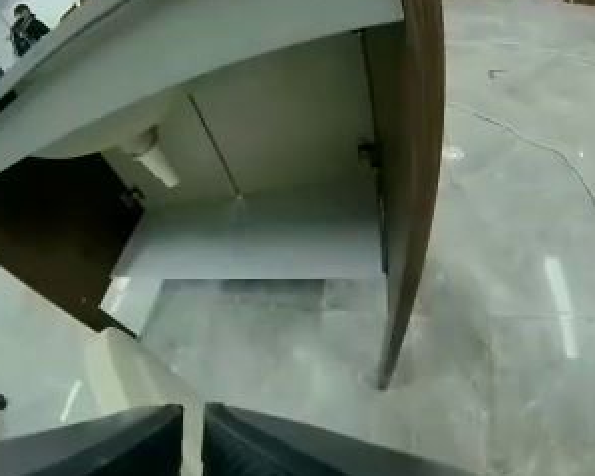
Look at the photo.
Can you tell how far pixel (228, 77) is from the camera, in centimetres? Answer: The depth is 60.0 centimetres.
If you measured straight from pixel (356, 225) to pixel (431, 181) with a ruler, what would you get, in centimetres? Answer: Approximately 47.1 centimetres.
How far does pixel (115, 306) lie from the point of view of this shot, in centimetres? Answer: 96.3 centimetres, roughly.
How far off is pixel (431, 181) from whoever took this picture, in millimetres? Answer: Maybe 226 millimetres.
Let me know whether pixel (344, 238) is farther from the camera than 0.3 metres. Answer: Yes
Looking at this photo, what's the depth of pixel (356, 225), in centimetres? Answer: Maybe 69.6 centimetres.
